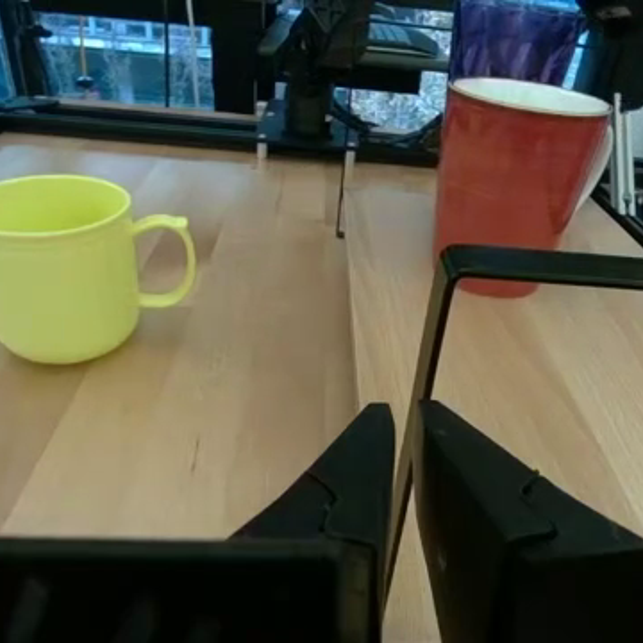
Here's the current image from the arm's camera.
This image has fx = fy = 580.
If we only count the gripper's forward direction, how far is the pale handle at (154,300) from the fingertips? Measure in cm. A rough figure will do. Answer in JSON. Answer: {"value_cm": 28}
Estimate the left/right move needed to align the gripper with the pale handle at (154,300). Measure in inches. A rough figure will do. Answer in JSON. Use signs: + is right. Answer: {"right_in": -6}
